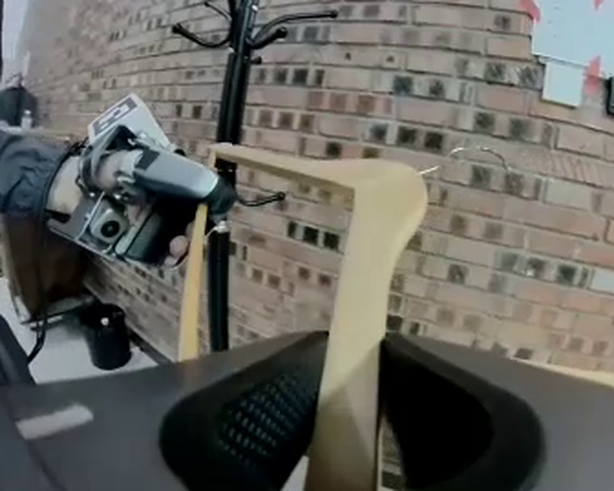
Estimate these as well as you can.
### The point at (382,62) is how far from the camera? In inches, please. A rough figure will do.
21 inches

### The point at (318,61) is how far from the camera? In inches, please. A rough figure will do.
24 inches

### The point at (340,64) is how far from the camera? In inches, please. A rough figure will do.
23 inches

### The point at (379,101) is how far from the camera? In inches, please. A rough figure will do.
23 inches

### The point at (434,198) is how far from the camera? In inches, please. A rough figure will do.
23 inches

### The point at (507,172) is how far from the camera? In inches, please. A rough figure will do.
19 inches

